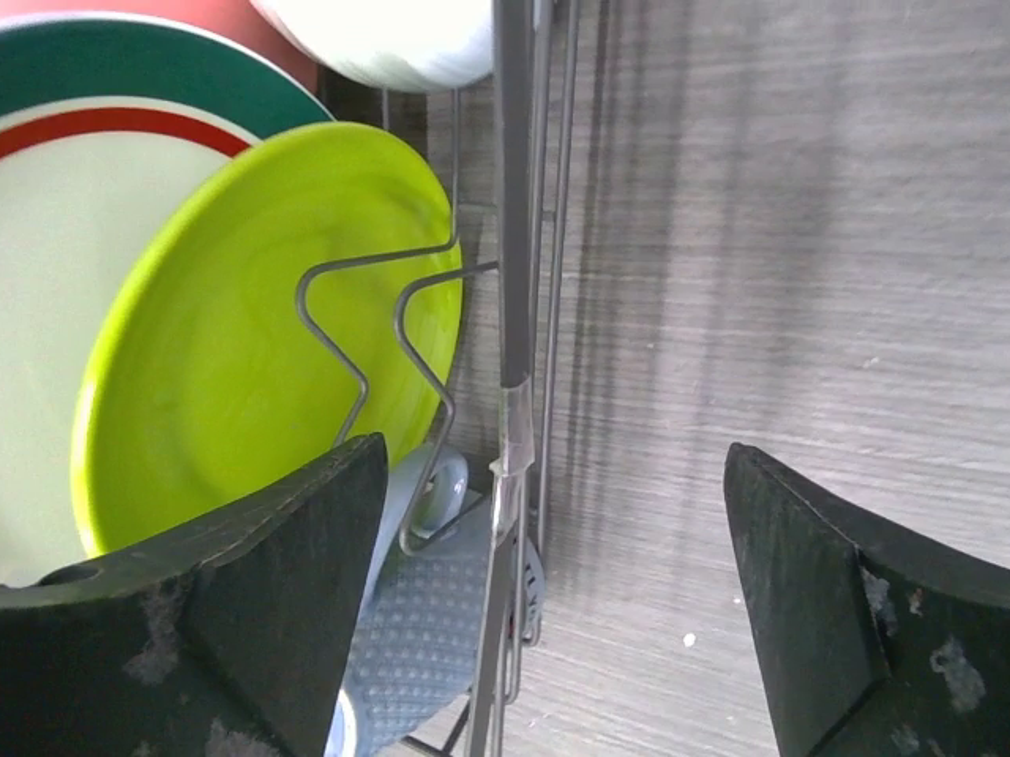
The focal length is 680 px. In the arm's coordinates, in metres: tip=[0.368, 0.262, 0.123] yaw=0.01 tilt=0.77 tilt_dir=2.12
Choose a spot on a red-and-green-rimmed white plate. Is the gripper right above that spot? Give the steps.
Red-and-green-rimmed white plate: pixel (70, 117)
Going straight down, the gripper lands at: (689, 366)
Offset right in the image: about -0.134 m
Offset up in the image: about 0.077 m
Image right, in the arm's axes = (cos(yaw), sin(yaw)) = (cos(0.01), sin(0.01)) = (1.000, 0.010)
Image up, in the arm's axes = (-sin(yaw), cos(yaw)) = (-0.010, 1.000)
Move = offset right * image right + offset up * image up = -0.134 * (1.000, 0.010) + 0.077 * (-0.010, 1.000) = (-0.135, 0.076) m
New position = tip + move = (0.368, 0.262) + (-0.135, 0.076) = (0.233, 0.338) m
Length of the move = sqrt((-0.135)^2 + 0.076^2) = 0.155 m
Lined up (within 0.02 m)? 0.155 >= 0.02, so no
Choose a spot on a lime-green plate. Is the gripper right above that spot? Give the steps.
Lime-green plate: pixel (218, 393)
Going straight down, the gripper lands at: (689, 366)
Offset right in the image: about -0.099 m
Offset up in the image: about 0.005 m (as if seen from straight overhead; perspective puts the point's pixel below the landing spot)
Image right, in the arm's axes = (cos(yaw), sin(yaw)) = (cos(0.01), sin(0.01)) = (1.000, 0.010)
Image up, in the arm's axes = (-sin(yaw), cos(yaw)) = (-0.010, 1.000)
Move = offset right * image right + offset up * image up = -0.099 * (1.000, 0.010) + 0.005 * (-0.010, 1.000) = (-0.099, 0.004) m
New position = tip + move = (0.368, 0.262) + (-0.099, 0.004) = (0.269, 0.266) m
Length of the move = sqrt((-0.099)^2 + 0.004^2) = 0.099 m
Lined up (within 0.02 m)? 0.099 >= 0.02, so no
